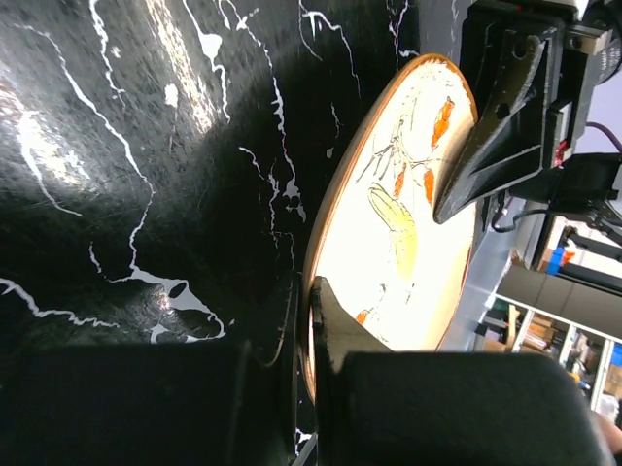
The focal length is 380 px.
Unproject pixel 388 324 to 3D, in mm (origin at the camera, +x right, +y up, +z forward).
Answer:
(49, -57, 243)

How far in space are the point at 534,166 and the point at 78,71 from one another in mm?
258

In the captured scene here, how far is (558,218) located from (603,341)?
368.7 cm

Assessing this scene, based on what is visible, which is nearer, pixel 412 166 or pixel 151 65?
pixel 151 65

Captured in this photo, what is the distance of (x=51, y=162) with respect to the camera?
0.091 meters

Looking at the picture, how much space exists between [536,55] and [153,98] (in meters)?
0.190

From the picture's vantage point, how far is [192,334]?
0.487ft

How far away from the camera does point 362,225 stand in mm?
189

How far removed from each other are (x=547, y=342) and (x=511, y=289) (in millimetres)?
1175

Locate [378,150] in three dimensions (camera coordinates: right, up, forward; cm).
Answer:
(3.1, 4.0, 17.7)

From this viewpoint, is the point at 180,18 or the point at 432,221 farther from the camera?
the point at 432,221

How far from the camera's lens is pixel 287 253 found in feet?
0.602

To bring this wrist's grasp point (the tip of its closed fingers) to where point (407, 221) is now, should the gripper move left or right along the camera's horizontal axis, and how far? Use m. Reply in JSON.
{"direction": "right", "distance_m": 0.060}

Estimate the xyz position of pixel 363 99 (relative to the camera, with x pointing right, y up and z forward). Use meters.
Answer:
(0.027, 0.071, 0.196)

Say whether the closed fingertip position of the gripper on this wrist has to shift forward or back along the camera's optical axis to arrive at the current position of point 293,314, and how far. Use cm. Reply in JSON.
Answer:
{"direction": "back", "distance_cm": 3.8}

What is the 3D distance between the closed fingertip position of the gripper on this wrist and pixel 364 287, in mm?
67

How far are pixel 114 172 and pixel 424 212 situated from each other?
188 mm

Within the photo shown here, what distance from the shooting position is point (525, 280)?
4.866m

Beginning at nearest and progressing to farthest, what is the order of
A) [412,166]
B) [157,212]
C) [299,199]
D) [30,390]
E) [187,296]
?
1. [30,390]
2. [157,212]
3. [187,296]
4. [299,199]
5. [412,166]

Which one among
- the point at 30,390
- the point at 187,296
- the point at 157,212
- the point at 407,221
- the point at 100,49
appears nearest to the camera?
the point at 30,390

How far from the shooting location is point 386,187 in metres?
0.199

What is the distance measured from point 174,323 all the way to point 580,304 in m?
5.663

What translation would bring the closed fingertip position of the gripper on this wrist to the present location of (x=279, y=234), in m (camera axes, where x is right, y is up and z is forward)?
(-0.013, 0.020, 0.025)

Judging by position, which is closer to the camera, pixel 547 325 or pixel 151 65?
pixel 151 65

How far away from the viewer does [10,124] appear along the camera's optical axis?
8.3 centimetres

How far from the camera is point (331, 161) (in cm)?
19.1

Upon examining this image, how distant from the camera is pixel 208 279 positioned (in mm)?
146
